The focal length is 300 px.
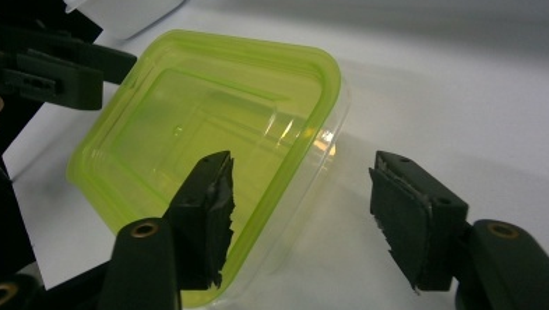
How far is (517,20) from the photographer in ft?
0.454

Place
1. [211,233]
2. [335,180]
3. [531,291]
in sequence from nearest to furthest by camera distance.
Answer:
[531,291], [211,233], [335,180]

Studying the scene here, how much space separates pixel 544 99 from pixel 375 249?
0.091 meters

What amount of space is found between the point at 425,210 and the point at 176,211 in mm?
58

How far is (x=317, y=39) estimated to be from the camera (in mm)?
197

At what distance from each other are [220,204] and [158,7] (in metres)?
0.302

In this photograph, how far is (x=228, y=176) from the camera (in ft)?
0.302

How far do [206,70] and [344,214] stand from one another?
0.119 metres

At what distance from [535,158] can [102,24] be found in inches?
14.66

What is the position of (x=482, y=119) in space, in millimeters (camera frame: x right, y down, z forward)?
(89, -15, 128)

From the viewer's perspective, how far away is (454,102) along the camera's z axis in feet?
0.449

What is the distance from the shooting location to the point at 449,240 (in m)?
0.069

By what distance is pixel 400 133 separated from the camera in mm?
144

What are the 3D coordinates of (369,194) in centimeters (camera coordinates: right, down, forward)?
(4.4, 1.8, 13.9)

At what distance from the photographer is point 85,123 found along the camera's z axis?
0.306 m

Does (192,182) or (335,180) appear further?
(335,180)

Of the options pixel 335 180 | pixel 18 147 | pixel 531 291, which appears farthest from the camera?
pixel 18 147

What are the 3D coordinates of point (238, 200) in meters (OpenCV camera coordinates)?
(-0.020, 0.026, 0.172)

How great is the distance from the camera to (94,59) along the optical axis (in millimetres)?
221

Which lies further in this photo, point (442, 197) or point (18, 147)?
point (18, 147)

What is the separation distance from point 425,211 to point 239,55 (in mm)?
118

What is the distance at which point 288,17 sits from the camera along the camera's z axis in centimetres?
22.2

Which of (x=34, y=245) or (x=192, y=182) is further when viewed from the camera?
(x=34, y=245)
